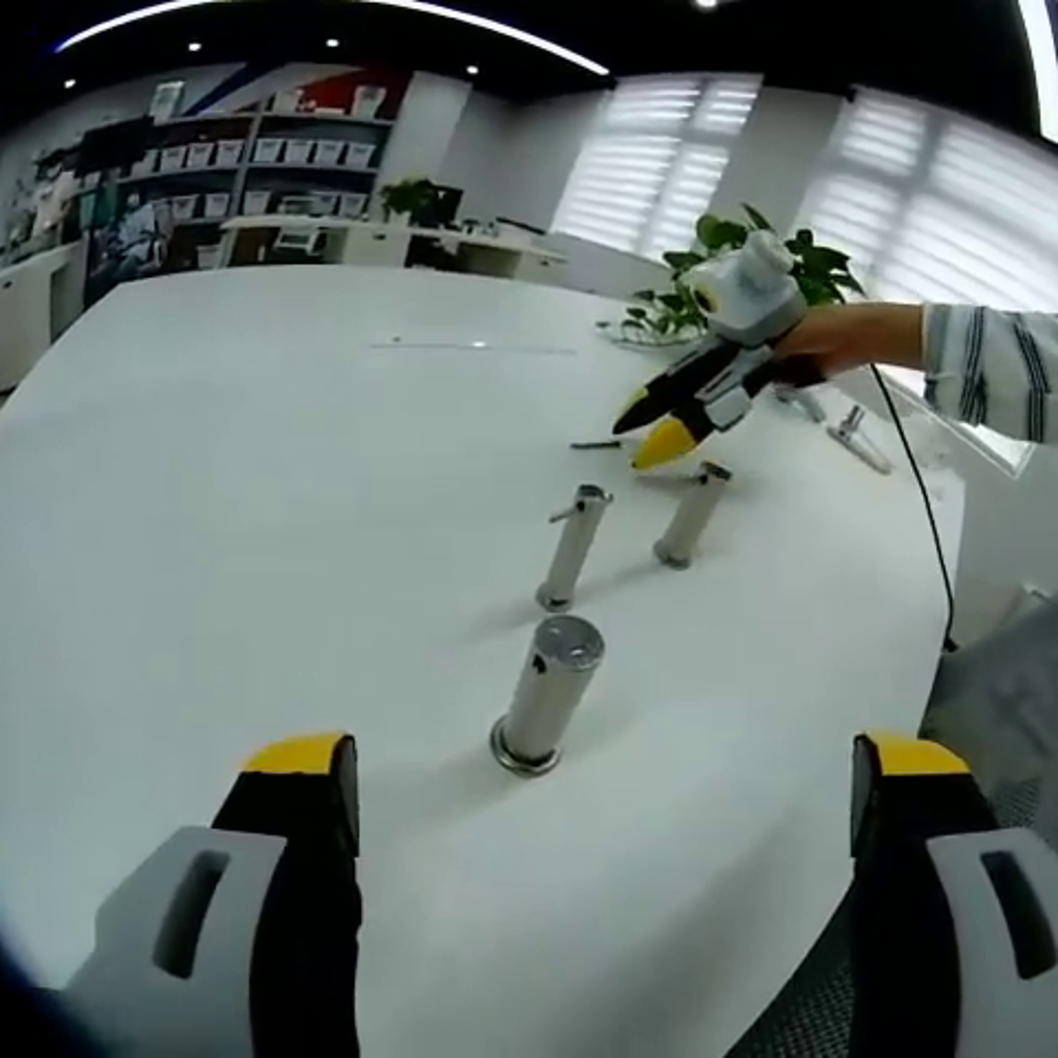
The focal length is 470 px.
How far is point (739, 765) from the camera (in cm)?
17.9
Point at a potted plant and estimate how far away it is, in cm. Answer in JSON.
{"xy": [666, 318], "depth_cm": 73.9}
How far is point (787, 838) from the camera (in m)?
0.153
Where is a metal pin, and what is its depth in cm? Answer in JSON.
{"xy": [569, 649], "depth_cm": 12.0}
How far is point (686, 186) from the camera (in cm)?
258.5
